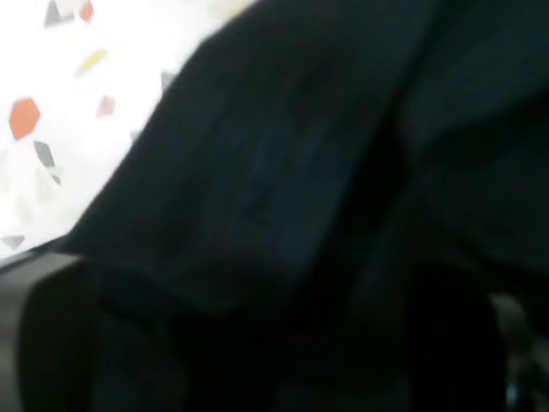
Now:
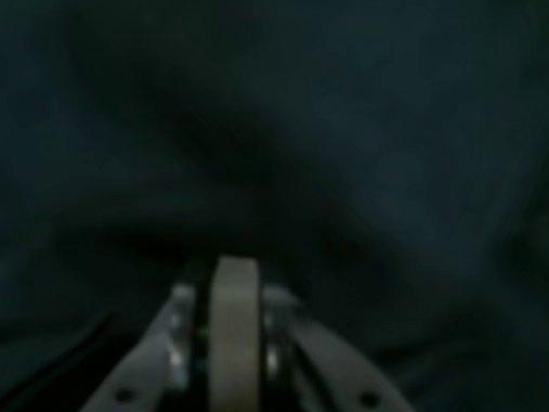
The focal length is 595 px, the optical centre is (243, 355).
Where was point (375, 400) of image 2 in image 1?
on the gripper
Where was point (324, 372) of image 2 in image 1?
on the gripper
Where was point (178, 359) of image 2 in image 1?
on the gripper
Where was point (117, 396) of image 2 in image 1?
on the gripper
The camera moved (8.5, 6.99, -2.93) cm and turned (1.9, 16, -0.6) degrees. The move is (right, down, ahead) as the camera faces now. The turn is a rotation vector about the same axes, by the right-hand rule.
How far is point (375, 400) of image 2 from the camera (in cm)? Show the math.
Same point in image 1: it moves with the camera, so can't triangulate
Depth ≈ 8.6 cm
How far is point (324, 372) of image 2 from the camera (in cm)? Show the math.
Same point in image 1: it moves with the camera, so can't triangulate
Depth ≈ 9.1 cm
